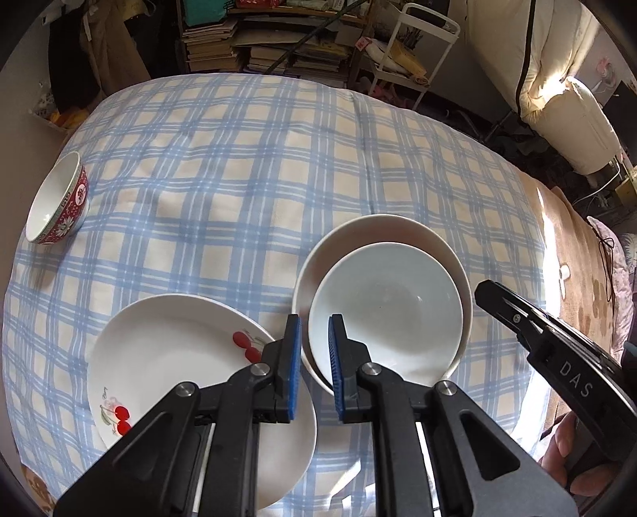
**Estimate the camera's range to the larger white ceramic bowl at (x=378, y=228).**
0.16m

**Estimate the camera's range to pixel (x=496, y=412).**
0.18m

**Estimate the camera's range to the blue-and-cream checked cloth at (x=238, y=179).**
0.22m

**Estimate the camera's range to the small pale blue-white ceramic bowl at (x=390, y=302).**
0.16m

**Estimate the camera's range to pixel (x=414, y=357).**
0.15m

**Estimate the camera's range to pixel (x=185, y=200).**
0.20m

